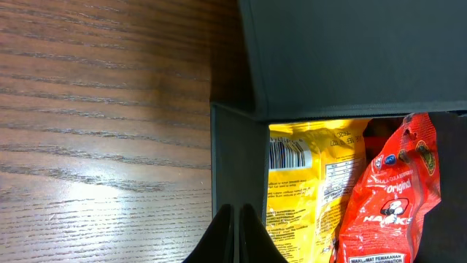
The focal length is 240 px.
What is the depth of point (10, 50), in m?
0.13
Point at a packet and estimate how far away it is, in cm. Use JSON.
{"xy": [317, 149], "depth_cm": 15.2}
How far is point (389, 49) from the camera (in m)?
0.11
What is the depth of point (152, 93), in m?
0.15
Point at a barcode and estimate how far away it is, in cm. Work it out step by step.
Pixel: (289, 150)
Endpoints: (290, 139), (290, 169)
Size in the image = 169 - 139 = 30 px
Real size ≈ 1.8 cm
Distance = focal length × real size / size in the image = 240 × 1.8 / 30 = 14.4 cm
